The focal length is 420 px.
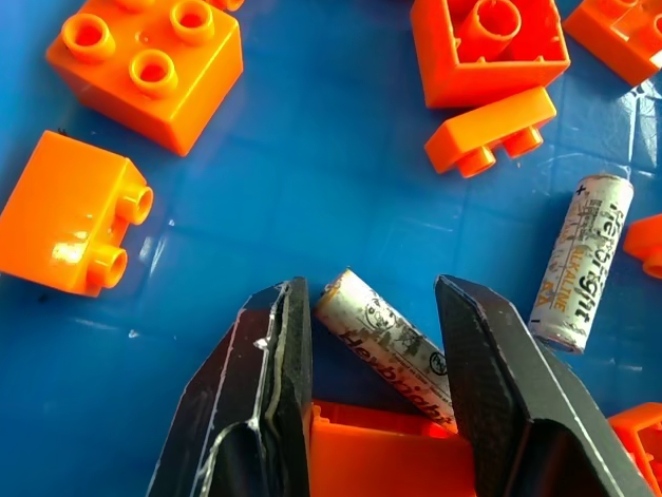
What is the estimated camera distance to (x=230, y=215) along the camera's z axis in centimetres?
10.4

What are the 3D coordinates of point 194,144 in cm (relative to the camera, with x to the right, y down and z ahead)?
(-3.5, -2.7, 10.5)

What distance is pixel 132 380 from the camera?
0.306ft

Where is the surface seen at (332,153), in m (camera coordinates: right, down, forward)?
(0.000, -0.025, 0.112)

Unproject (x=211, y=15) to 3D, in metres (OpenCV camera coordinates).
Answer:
(-0.026, -0.051, 0.089)

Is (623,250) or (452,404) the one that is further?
(623,250)

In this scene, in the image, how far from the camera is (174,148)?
0.327ft

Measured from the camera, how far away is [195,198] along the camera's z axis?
0.103m

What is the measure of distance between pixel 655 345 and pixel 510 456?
8.5 centimetres

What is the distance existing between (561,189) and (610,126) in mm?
29

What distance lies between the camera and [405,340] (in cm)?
9.5

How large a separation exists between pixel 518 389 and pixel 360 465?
3.2 cm

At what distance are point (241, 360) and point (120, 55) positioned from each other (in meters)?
0.070

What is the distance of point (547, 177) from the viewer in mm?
122

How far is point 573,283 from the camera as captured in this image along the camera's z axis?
101 mm

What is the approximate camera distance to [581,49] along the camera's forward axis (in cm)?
13.2

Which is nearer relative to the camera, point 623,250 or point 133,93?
point 133,93

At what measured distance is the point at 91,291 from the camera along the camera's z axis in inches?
3.55

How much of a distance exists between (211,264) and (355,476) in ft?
0.187

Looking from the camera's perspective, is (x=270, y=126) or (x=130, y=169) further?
(x=270, y=126)
